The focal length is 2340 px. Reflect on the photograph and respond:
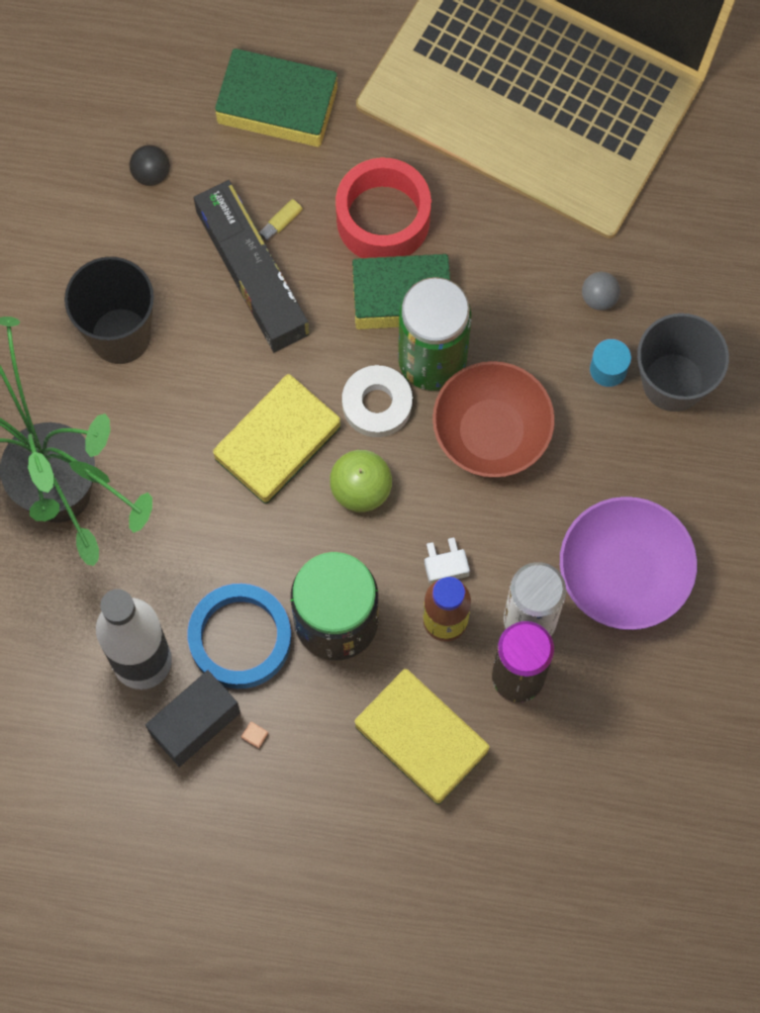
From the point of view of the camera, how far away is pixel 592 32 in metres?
2.515

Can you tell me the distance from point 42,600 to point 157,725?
7.65 inches

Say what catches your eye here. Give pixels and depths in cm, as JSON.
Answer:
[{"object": "bowl", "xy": [493, 418], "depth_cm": 240.3}, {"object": "jar", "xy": [334, 605], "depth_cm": 222.8}]

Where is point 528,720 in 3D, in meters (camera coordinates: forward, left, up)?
(2.320, -0.148, -0.212)

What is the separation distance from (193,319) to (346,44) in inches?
13.92

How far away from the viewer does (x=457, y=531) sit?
2374 millimetres

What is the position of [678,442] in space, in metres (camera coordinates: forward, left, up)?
(2.400, -0.306, 0.065)

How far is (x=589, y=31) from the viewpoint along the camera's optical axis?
251.6 cm

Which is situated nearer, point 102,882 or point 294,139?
point 102,882

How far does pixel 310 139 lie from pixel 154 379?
0.307m

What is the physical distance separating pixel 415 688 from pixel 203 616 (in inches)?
8.75

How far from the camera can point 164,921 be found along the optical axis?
2265mm

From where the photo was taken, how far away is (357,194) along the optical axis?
2470 millimetres

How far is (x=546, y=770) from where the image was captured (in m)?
2.306

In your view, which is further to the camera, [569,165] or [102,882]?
[569,165]

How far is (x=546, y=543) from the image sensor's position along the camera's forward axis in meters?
2.370

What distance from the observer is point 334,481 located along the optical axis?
2.341m
